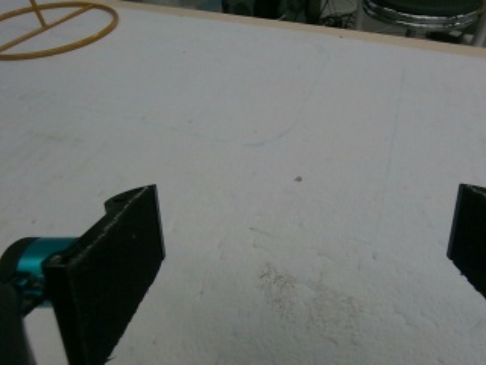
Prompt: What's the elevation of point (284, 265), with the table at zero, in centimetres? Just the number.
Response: 0.0

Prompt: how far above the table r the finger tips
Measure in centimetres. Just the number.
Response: 6.4

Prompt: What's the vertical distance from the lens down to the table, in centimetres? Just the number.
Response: 14.9

